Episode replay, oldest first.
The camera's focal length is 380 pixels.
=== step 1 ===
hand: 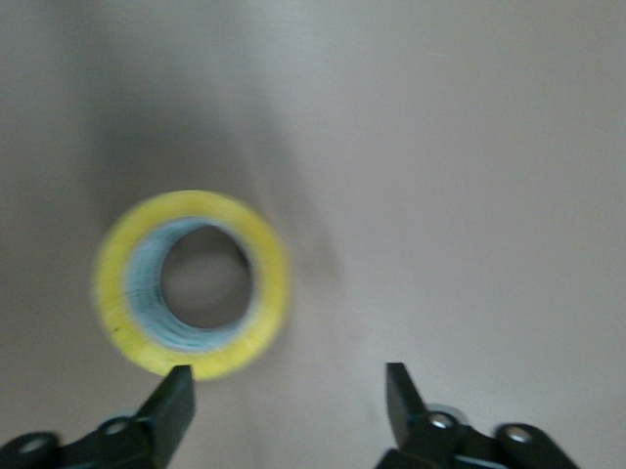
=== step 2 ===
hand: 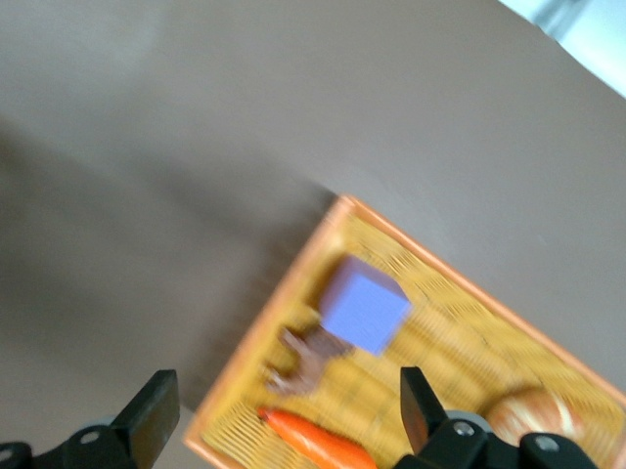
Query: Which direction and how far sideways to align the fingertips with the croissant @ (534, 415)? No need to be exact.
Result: 24 centimeters right
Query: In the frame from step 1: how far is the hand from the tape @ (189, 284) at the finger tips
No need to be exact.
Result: 12 centimeters
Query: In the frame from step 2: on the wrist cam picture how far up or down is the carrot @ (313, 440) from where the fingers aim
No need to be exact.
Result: 19 centimeters down
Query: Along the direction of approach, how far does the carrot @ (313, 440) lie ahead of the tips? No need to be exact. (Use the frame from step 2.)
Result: 22 centimeters
